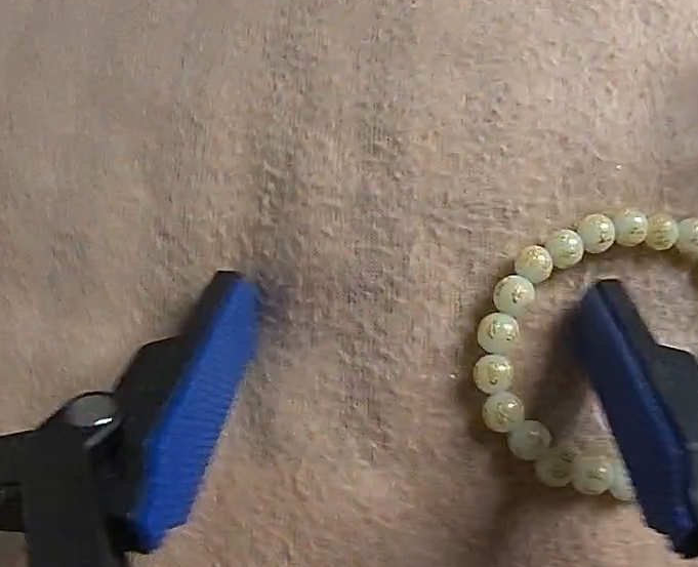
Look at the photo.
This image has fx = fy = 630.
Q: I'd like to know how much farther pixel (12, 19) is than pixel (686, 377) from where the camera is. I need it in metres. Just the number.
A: 0.050
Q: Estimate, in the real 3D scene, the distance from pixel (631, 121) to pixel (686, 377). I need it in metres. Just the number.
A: 0.067
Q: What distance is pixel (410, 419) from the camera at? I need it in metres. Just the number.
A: 0.118
